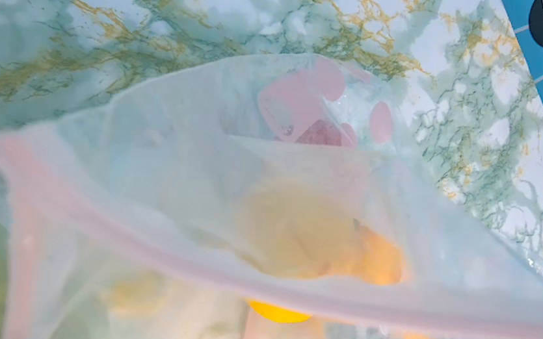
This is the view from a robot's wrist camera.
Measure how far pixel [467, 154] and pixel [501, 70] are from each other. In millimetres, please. 140 millimeters
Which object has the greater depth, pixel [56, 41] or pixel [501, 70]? Pixel [501, 70]
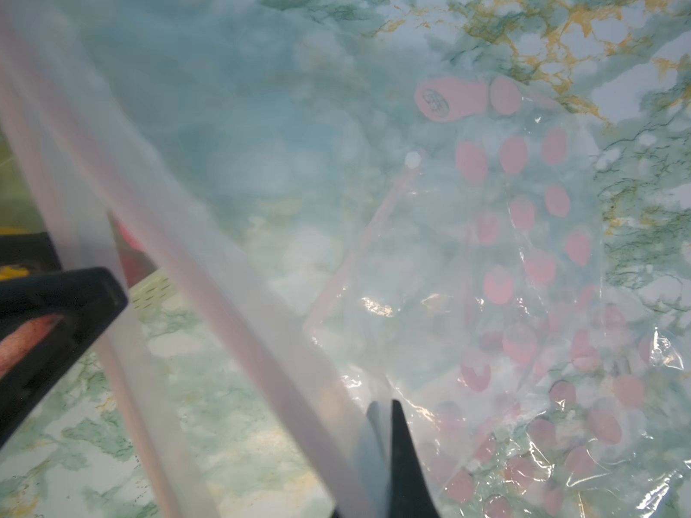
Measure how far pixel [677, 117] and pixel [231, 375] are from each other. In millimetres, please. 518 millimeters
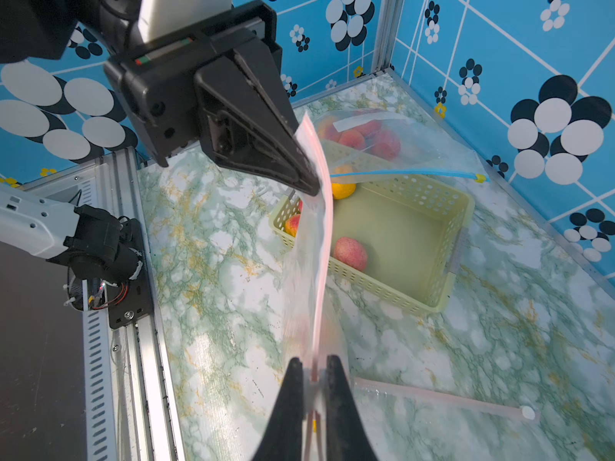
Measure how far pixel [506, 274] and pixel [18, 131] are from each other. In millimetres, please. 982 millimeters
